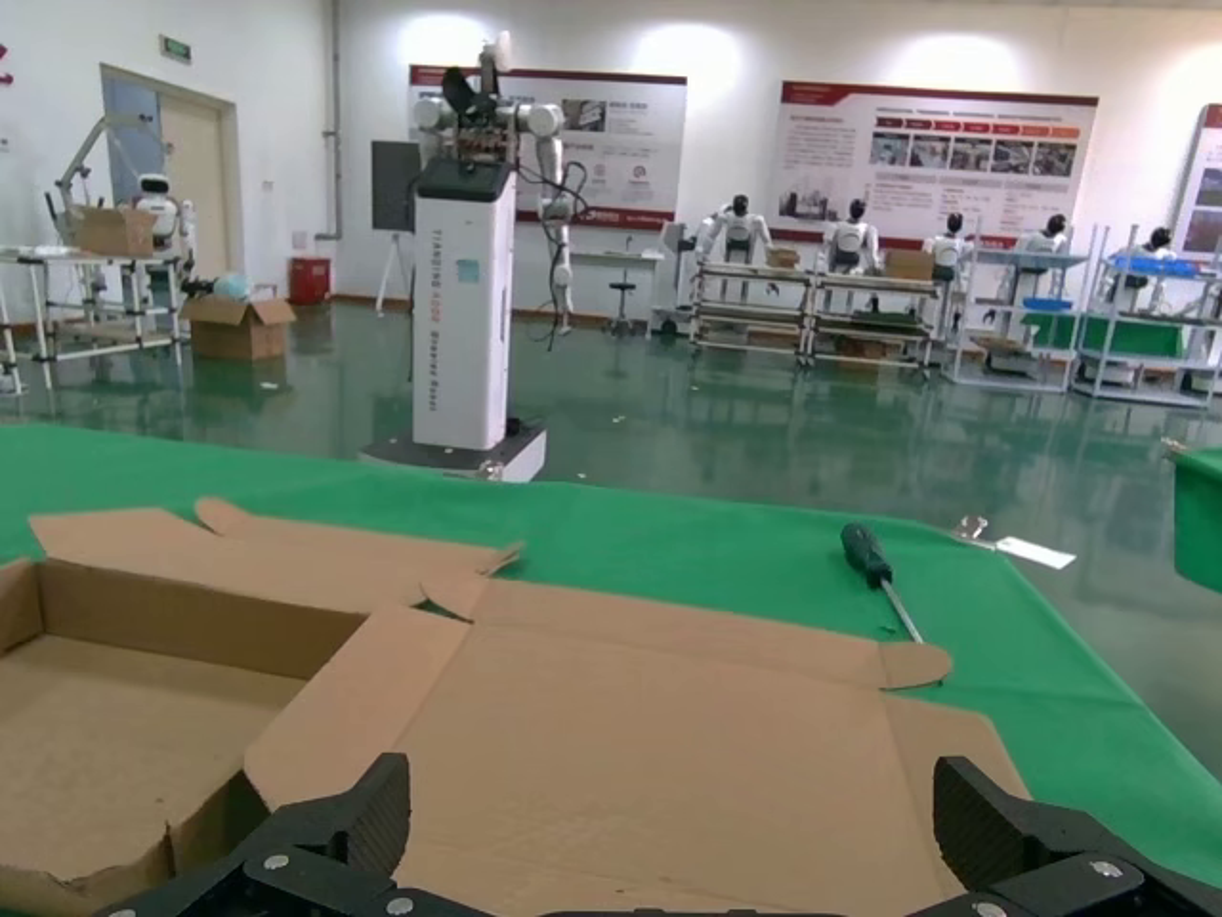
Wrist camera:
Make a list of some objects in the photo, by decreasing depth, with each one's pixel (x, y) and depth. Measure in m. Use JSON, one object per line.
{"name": "red box", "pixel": [310, 277], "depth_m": 6.577}
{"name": "wall poster", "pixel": [627, 130], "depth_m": 6.295}
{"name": "brown cardboard box", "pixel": [902, 264], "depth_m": 6.199}
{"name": "white humanoid robot", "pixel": [852, 243], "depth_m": 6.194}
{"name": "white humanoid robot", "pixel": [1020, 281], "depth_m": 6.137}
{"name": "white humanoid robot", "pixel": [741, 228], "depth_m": 6.127}
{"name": "wall poster", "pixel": [1012, 163], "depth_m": 6.083}
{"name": "white humanoid robot", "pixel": [951, 253], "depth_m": 6.079}
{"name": "white humanoid robot", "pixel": [1131, 293], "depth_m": 5.684}
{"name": "brown cardboard box", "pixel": [222, 327], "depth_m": 5.054}
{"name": "white humanoid robot", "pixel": [174, 228], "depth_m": 4.934}
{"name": "metal workbench", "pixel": [92, 327], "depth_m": 4.524}
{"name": "brown cardboard box", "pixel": [104, 232], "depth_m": 4.479}
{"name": "white humanoid robot", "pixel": [476, 146], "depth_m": 2.486}
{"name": "black screwdriver", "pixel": [862, 549], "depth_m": 0.653}
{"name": "brown cardboard box", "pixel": [142, 661], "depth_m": 0.459}
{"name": "open cardboard box", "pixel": [566, 749], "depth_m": 0.336}

